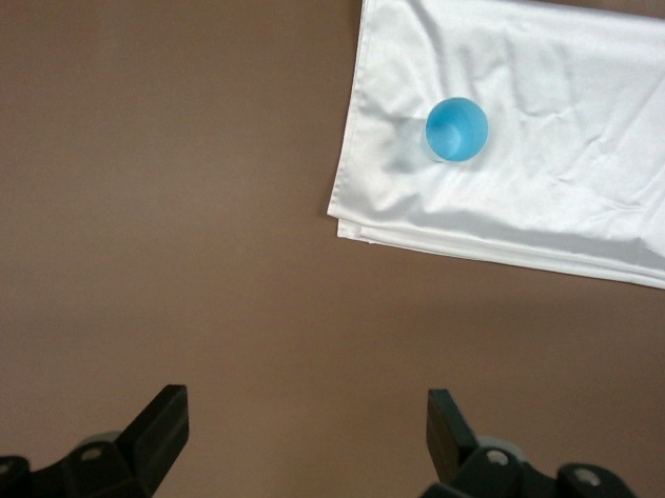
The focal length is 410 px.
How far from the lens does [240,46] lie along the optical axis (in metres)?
0.56

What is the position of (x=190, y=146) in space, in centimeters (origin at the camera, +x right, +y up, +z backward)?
(-20.0, 14.4, -57.5)

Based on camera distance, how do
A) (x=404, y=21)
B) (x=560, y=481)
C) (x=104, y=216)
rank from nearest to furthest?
1. (x=560, y=481)
2. (x=404, y=21)
3. (x=104, y=216)

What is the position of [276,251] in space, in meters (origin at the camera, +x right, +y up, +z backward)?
(-0.080, -0.003, -0.584)

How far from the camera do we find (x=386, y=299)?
585mm

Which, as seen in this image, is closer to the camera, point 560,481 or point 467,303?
point 560,481

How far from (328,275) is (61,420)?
46.2cm

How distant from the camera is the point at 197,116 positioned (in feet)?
1.87

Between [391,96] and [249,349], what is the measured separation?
41.1cm

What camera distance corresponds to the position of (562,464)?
59.7 cm

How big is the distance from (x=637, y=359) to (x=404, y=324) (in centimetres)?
34.1

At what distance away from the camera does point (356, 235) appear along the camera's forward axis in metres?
0.58

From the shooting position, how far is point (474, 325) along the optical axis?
58.4 cm

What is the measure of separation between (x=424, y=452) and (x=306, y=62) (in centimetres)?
58.7

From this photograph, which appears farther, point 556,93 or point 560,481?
point 556,93

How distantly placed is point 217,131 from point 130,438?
51.7 cm

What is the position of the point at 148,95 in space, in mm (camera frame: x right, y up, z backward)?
(-258, 215, -570)

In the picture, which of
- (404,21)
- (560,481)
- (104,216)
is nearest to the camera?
(560,481)

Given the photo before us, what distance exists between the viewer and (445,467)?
0.12 meters

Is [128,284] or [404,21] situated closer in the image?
[404,21]

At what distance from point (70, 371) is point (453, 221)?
604 millimetres

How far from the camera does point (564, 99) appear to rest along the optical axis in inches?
21.83

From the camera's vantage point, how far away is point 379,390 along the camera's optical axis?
596 mm
